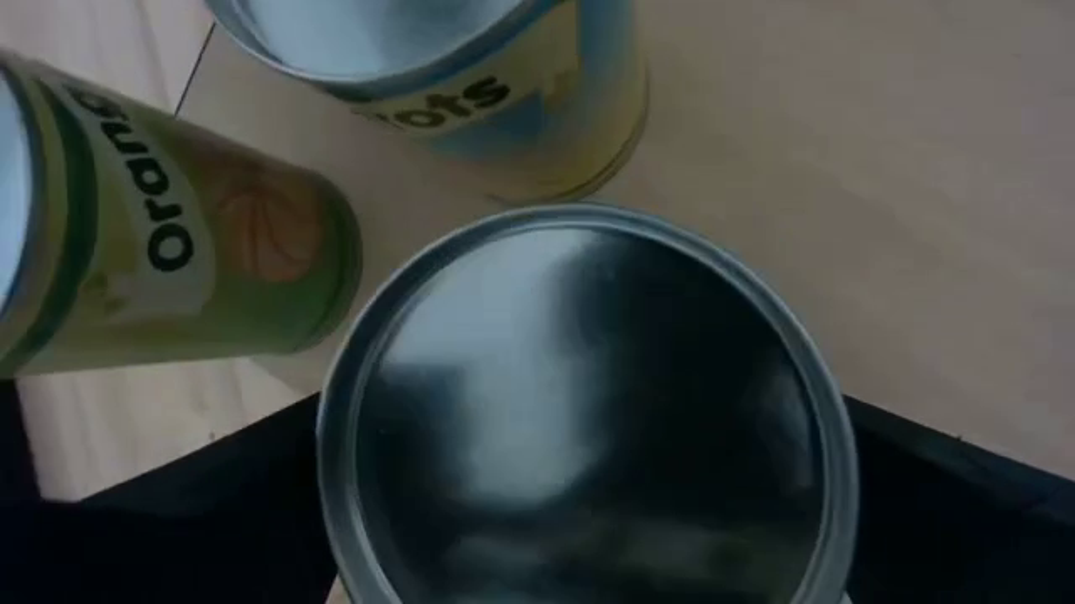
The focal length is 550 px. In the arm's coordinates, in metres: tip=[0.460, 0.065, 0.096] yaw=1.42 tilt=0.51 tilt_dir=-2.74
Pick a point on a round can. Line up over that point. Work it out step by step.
Round can: at (588, 438)
Where the gripper would land: (591, 402)
Offset right in the image ≈ 0.005 m
Offset up in the image ≈ -0.002 m
Image right, in the arm's axes = (cos(yaw), sin(yaw)) = (cos(1.42), sin(1.42)) = (0.150, 0.989)
Image up, in the arm's axes = (-sin(yaw), cos(yaw)) = (-0.989, 0.150)
Move = offset right × image right + offset up × image up = 0.005 × (0.150, 0.989) + (-0.002) × (-0.989, 0.150) = (0.003, 0.005) m
Goal = tip + move = (0.460, 0.065) + (0.003, 0.005) = (0.463, 0.070) m
Length of the move = √(0.003² + 0.005²) = 0.006 m
Lined up before the move (within 0.02 m)? 0.006 < 0.02, so yes
